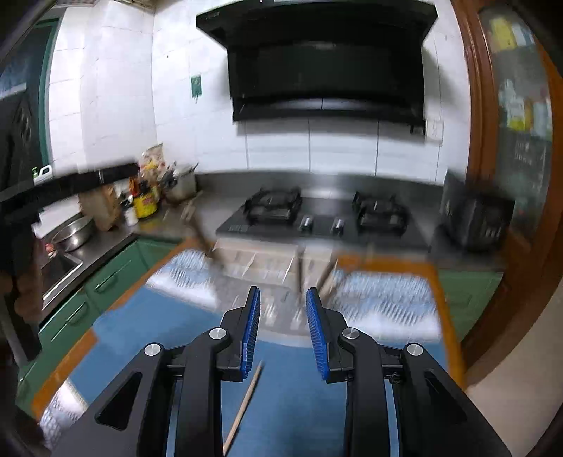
> For this image, is point (225,345) less than 5 inches away from the camera? True or false?
true
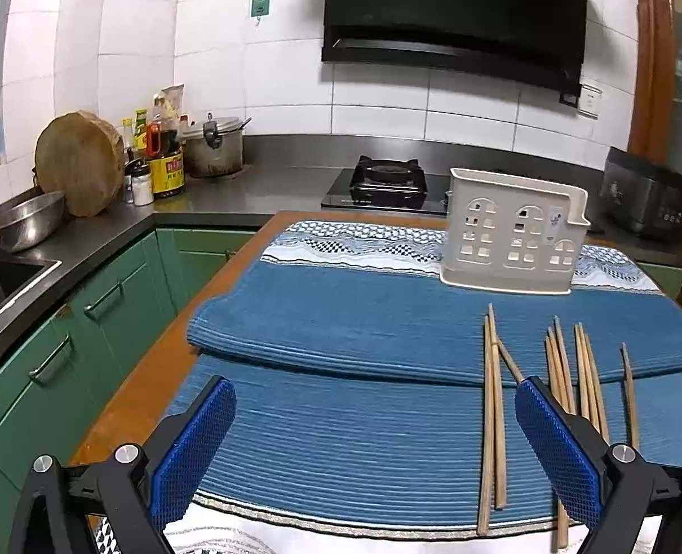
> For this image, is point (394,379) less than 29 inches away from the camera? True or false?
true
